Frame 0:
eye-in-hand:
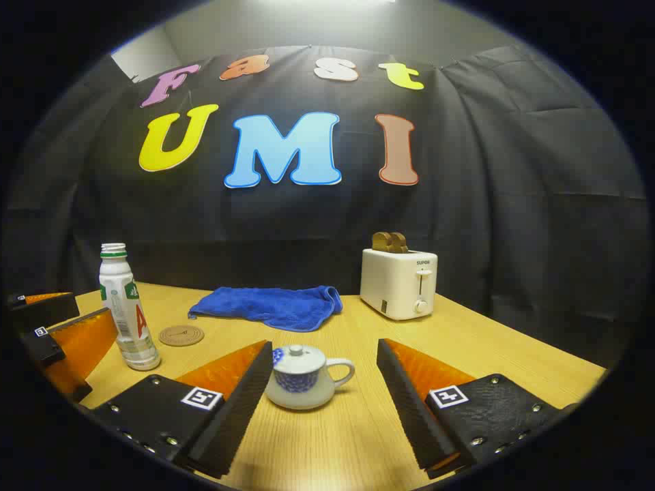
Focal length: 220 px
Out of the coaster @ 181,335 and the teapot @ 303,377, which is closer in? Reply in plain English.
Between the teapot @ 303,377 and the coaster @ 181,335, the nearer to the camera turns out to be the teapot.
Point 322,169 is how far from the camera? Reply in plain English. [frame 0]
The distance between the lens and point 322,169 is 654 mm.
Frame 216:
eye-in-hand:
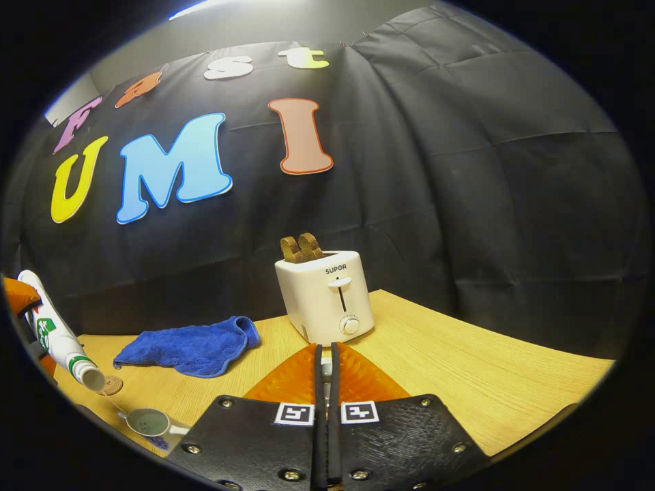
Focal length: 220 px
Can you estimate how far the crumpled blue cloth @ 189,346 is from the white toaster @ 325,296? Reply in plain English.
In the real scene, the white toaster @ 325,296 and the crumpled blue cloth @ 189,346 are separated by 317 mm, point to point.
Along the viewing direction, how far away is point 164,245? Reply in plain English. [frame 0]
Judging by eye, point 164,245 is 595 mm from the camera.
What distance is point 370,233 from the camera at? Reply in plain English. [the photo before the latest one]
The scene depth at point 370,233 is 705 mm.
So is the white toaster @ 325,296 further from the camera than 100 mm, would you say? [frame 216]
yes
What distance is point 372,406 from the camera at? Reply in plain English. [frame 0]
The z-distance from the camera to point 372,406 is 179 mm.
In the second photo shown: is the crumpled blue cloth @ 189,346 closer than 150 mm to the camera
no
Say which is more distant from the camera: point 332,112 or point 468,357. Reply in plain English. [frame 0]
From the camera's viewpoint, the farther of point 332,112 and point 468,357 is point 332,112.
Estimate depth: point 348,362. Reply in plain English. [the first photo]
Looking through the camera, point 348,362 is about 213 mm away.
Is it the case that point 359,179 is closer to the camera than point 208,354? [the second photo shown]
no
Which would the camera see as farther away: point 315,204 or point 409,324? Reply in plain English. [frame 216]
Of the pair point 315,204 and point 409,324, the one farther out is point 315,204.
